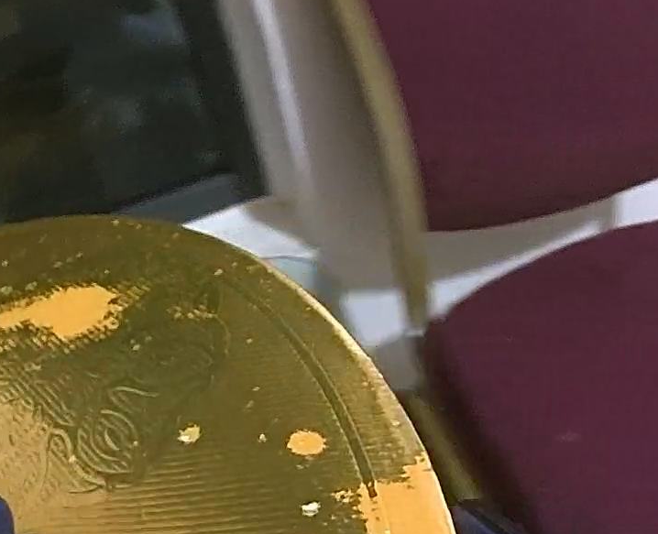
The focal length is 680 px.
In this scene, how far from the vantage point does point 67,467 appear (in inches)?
5.22

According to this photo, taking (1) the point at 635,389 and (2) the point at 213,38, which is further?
(2) the point at 213,38

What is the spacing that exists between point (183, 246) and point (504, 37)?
0.438 meters

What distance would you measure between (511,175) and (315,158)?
7.04 inches

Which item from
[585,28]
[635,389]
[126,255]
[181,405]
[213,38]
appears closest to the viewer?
[181,405]

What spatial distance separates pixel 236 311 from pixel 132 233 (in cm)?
5.1

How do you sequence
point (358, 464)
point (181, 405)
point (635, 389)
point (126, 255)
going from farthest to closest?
1. point (635, 389)
2. point (126, 255)
3. point (181, 405)
4. point (358, 464)

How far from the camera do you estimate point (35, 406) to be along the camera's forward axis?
148 millimetres

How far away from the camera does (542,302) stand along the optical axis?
54.2 cm

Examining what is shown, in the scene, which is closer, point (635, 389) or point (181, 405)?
point (181, 405)

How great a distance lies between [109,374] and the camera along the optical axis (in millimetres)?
150

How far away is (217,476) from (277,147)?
0.623 metres

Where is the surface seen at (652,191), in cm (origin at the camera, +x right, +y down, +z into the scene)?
(32.9, -8.4, 64.0)

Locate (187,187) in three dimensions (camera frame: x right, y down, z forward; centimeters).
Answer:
(-15.5, -9.0, 74.5)

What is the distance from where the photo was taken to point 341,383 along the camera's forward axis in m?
0.131

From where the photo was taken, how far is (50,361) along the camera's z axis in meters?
0.157

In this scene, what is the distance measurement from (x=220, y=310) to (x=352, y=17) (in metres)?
0.410

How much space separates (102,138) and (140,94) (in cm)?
6.3

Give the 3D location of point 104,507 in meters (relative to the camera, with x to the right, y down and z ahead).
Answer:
(-0.044, 0.047, 0.124)

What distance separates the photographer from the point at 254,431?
0.422 ft

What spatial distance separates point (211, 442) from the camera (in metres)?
0.129

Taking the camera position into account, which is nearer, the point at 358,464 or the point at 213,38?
the point at 358,464

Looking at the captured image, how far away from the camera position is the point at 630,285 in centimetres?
53.9
